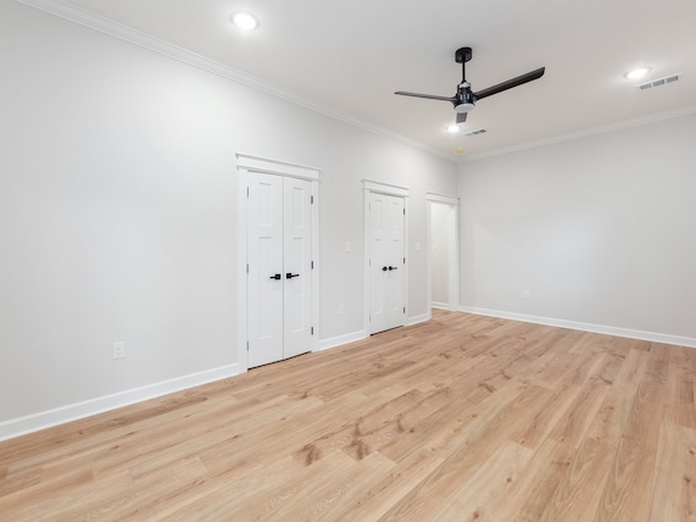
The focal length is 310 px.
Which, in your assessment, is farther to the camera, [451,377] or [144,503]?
[451,377]

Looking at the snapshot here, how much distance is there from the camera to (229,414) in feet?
7.88

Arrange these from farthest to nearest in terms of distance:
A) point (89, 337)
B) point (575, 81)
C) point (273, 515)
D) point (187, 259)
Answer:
1. point (575, 81)
2. point (187, 259)
3. point (89, 337)
4. point (273, 515)

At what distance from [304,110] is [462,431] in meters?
3.69

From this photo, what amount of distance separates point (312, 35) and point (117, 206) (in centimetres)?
219

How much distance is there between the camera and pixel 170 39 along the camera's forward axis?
265 centimetres

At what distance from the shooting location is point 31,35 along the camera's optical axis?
2.16 m

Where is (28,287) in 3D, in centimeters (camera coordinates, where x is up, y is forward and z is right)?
(-19, 215, -229)

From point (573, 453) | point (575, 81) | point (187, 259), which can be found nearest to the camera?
point (573, 453)

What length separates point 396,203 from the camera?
16.3 feet

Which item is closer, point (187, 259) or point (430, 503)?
point (430, 503)

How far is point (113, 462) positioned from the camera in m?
1.84

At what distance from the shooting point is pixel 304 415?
7.81 ft

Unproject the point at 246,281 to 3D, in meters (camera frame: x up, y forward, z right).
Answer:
(-0.22, 3.23, -1.08)

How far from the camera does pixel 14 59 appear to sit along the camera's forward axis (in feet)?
6.88

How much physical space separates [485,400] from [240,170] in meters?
3.19

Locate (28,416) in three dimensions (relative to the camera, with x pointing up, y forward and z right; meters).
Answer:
(-1.11, 2.14, -2.29)

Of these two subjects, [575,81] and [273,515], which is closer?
[273,515]

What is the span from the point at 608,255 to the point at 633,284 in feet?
1.64

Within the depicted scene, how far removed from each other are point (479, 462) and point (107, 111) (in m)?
3.71

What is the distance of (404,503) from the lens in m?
1.55

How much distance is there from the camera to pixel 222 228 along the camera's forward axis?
306 centimetres

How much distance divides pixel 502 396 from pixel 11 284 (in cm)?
388
